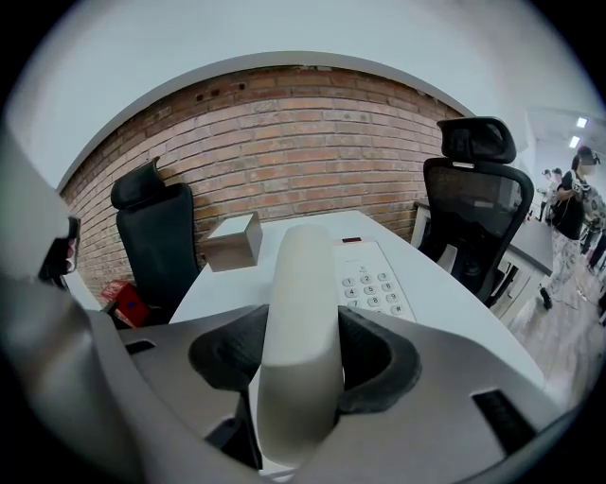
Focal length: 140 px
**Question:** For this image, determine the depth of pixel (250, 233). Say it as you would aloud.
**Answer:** Fourteen inches.

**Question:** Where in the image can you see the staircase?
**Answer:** No staircase in view.

